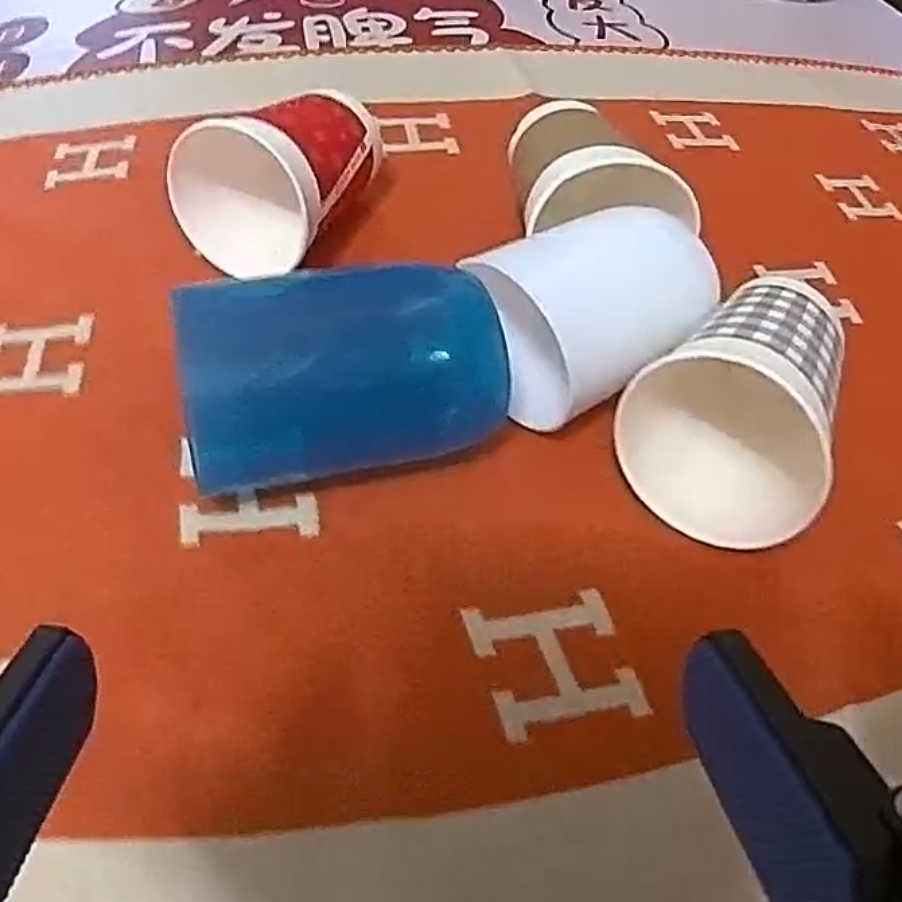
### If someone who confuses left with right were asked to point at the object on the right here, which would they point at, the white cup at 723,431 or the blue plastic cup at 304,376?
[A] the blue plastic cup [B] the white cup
A

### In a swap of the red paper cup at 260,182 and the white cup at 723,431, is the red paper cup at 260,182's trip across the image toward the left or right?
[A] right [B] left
A

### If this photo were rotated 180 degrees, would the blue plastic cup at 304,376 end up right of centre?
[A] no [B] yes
B

